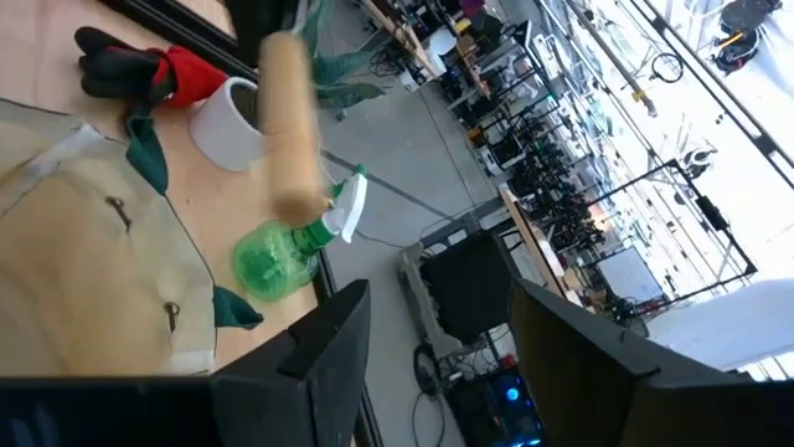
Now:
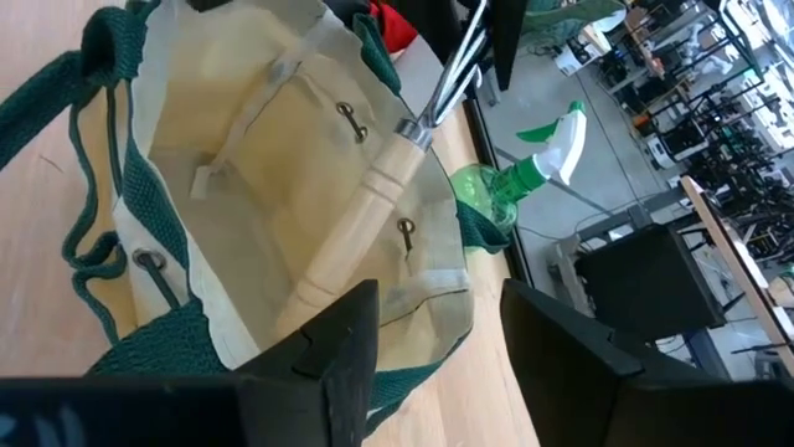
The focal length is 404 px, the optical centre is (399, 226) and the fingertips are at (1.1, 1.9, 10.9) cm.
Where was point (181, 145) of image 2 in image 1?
out of view
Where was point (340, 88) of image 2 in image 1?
[107, 183]
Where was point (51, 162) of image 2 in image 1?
out of view
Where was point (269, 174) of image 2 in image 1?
[34, 259]
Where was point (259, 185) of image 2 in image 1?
[23, 267]
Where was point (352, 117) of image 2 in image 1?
[122, 209]
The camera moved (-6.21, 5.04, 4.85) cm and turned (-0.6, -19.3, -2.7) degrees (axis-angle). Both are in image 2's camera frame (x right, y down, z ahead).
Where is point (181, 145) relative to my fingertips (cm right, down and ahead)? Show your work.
In image 1: out of view, so can't triangulate
Estimated depth ≈ 26.1 cm
Right of the camera = (x - centre x) * depth / focal length = (181 - 399) * 26.1 / 404 = -14.1 cm
Down from the camera = (y - centre y) * depth / focal length = (145 - 226) * 26.1 / 404 = -5.2 cm
From the fingertips = (right, down, depth) - fingertips = (-14.1, -5.2, 26.1) - (1.1, 1.9, 10.9) = (-15.2, -7.1, 15.2) cm
Would closing now pinch that exact spot? no
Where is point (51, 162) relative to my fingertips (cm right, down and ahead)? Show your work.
In image 1: out of view, so can't triangulate
Estimated depth ≈ 22.0 cm
Right of the camera ≈ -19.2 cm
Down from the camera ≈ -3.6 cm
From the fingertips = (right, down, depth) - fingertips = (-19.2, -3.6, 22.0) - (1.1, 1.9, 10.9) = (-20.3, -5.5, 11.1) cm
Would closing now pinch that exact spot? no
